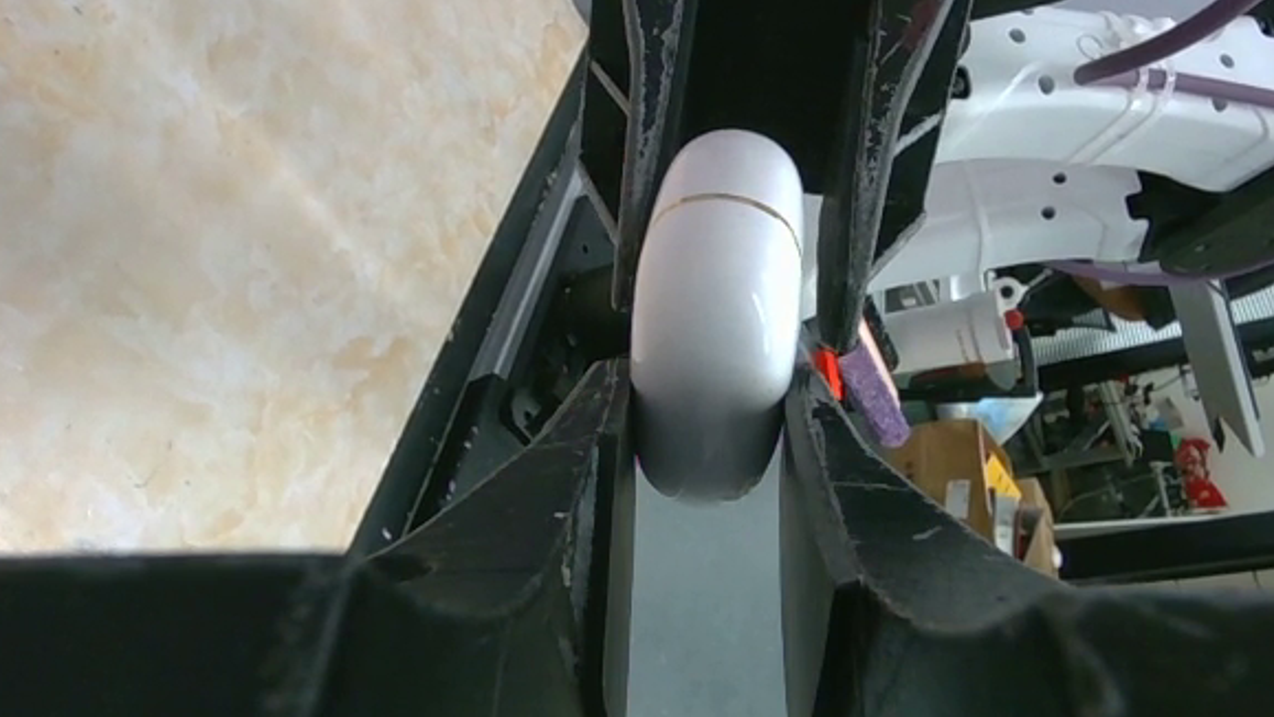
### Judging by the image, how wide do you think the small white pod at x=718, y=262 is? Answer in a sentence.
Edge to edge, the small white pod at x=718, y=262 spans 2.2 centimeters.

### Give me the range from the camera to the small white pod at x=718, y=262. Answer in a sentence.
The small white pod at x=718, y=262 appears at a camera distance of 12.1 centimeters.

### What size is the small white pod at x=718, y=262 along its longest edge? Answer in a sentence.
Measured end to end, the small white pod at x=718, y=262 is approximately 5.1 centimeters.

